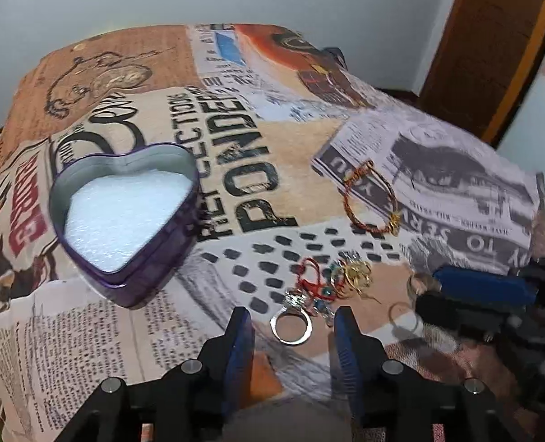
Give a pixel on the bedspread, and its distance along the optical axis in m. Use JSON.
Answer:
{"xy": [113, 351], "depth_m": 0.111}

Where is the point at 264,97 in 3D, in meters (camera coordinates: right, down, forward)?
(-0.011, -0.139, 0.289)

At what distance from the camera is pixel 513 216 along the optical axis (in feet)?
0.577

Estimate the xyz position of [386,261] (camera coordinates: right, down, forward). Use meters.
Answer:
(0.080, 0.028, 0.180)

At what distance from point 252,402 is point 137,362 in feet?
0.190

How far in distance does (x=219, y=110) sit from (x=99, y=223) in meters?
0.154

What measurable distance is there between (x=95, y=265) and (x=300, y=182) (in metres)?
0.152

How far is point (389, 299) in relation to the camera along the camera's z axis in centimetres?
15.8

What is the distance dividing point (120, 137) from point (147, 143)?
2.9cm

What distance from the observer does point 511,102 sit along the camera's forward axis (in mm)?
723

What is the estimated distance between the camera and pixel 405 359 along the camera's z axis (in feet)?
0.418

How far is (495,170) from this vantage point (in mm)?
236

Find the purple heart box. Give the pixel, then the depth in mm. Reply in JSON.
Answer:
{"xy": [123, 220], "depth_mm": 140}

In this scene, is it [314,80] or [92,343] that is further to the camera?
[314,80]

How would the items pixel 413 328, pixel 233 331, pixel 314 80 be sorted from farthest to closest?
pixel 314 80 → pixel 413 328 → pixel 233 331

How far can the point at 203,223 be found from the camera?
179 millimetres

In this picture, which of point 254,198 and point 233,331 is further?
point 254,198

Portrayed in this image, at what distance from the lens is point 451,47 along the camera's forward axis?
138.0cm

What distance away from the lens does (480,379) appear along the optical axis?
0.116 meters

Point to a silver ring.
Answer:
[293,326]
